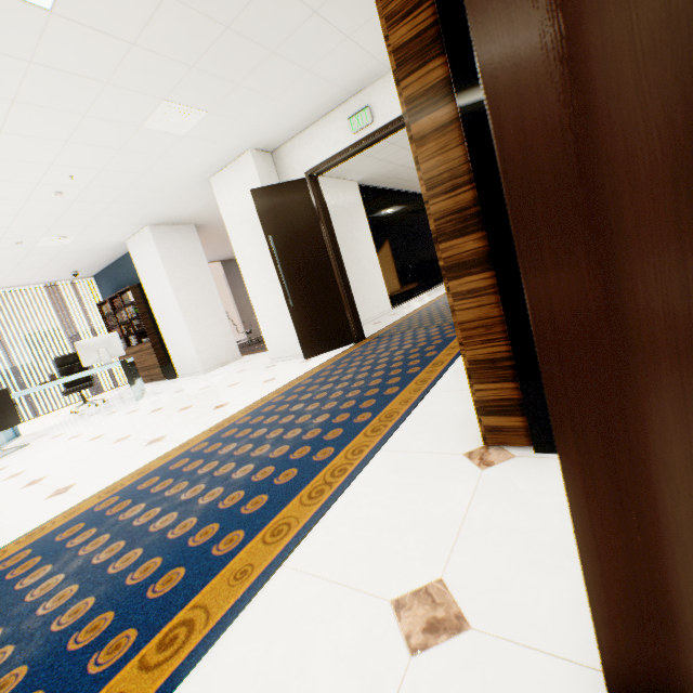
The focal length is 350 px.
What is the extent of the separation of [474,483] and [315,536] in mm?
643

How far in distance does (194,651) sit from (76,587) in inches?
32.3

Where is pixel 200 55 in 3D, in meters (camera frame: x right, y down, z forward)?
(-1.21, -2.41, 2.87)

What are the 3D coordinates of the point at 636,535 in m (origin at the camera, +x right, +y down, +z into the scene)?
(0.45, 0.29, 0.53)

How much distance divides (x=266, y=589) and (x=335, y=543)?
0.26 meters

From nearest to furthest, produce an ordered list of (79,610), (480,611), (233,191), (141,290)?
(480,611) < (79,610) < (233,191) < (141,290)

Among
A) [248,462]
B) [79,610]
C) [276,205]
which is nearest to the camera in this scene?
[79,610]

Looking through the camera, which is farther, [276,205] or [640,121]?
[276,205]

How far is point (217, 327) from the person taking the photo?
739 cm

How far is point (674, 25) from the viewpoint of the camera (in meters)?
0.37

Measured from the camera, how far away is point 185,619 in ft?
3.60

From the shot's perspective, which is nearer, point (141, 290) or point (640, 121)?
point (640, 121)

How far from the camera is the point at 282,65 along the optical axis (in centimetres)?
328

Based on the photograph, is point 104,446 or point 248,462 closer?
point 248,462

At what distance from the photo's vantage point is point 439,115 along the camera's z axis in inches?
49.3

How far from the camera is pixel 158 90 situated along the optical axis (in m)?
3.12

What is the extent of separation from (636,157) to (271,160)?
544 centimetres

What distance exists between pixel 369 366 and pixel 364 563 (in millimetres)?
2509

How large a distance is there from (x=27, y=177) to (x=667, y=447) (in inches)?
220

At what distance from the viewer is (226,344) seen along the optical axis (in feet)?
24.7

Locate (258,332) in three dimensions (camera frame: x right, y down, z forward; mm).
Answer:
(-3395, -521, 13328)

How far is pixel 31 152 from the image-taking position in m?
3.44

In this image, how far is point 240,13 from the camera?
2582 millimetres
